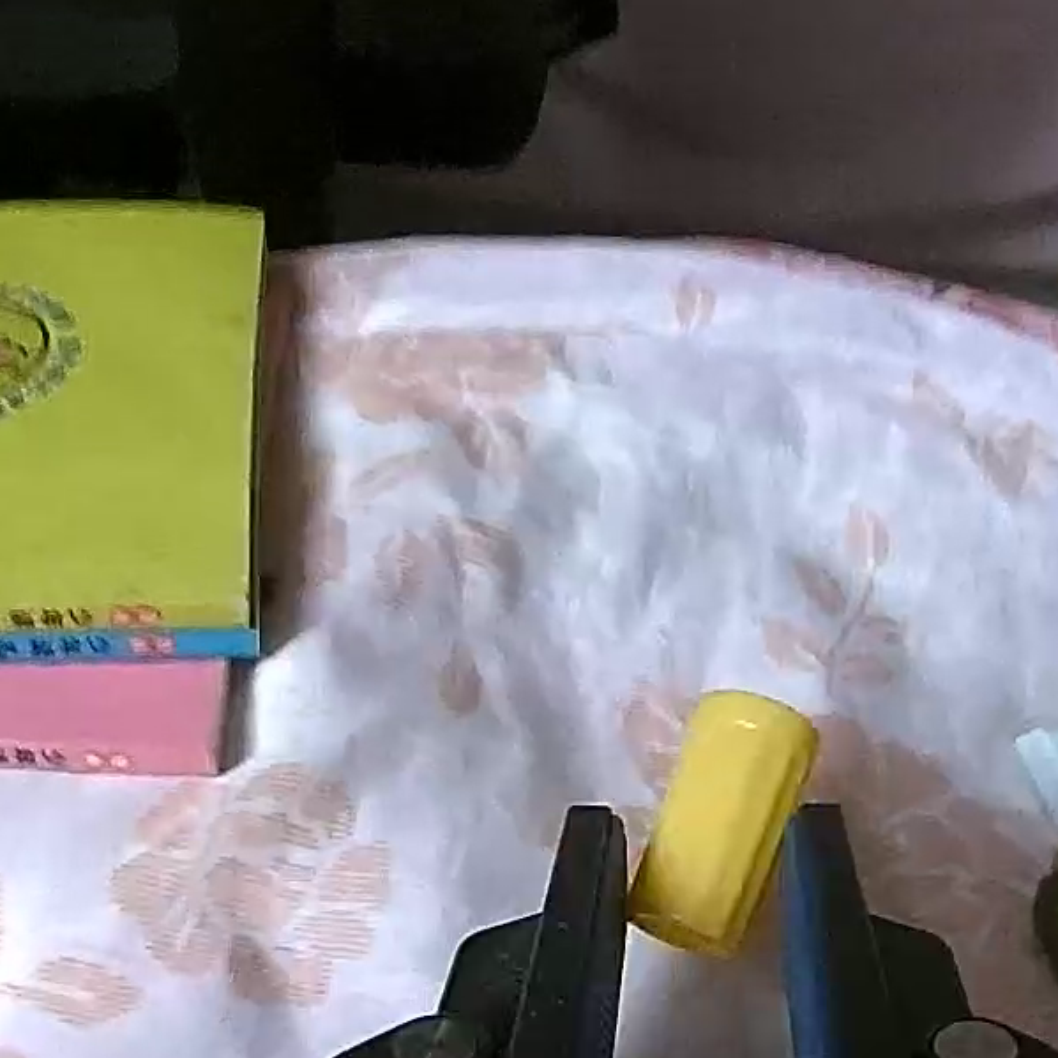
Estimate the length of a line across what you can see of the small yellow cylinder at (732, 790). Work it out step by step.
True size ~ 3.1 cm
Edges: (680, 949), (764, 698)
Size in the image = sqrt((764 - 680)**2 + (949 - 698)**2) = 265 px
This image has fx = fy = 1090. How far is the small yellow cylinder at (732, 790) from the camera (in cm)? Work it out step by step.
Depth = focal length * true size / size in the image = 1090 * 3.1 / 265 = 12.8 cm
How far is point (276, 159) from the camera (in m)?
0.357
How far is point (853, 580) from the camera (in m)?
0.211
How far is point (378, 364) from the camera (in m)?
0.210
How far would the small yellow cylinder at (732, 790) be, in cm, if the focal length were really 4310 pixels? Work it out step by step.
Depth = focal length * true size / size in the image = 4310 * 3.1 / 265 = 50.4 cm
